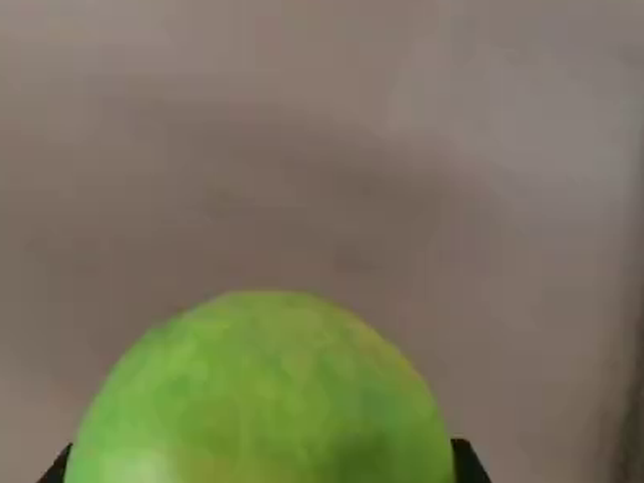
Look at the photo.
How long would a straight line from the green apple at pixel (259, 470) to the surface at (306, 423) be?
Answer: around 1.1 cm
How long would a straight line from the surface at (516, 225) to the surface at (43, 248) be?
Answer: around 43.1 cm
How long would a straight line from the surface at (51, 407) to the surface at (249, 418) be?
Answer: around 59.3 cm
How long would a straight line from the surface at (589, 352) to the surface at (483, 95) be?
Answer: around 21.5 cm
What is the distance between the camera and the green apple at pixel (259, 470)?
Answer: around 9.9 cm
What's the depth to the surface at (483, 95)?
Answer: around 48.4 cm
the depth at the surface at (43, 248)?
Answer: around 59.7 cm
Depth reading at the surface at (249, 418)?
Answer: around 10.3 cm
